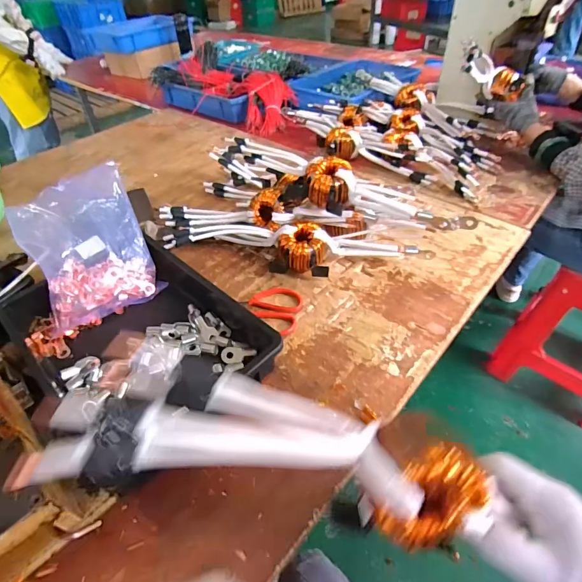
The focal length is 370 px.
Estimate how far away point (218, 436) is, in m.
0.230
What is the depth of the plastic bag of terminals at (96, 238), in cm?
57.2
